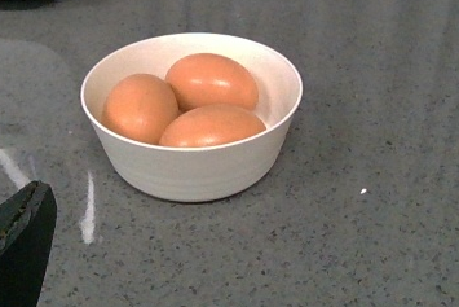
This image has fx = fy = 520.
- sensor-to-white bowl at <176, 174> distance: 24 centimeters
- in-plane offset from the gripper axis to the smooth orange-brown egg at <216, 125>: 1 centimeter left / 7 centimeters down
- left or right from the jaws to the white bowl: Left
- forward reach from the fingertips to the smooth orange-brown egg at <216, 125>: 13 centimeters
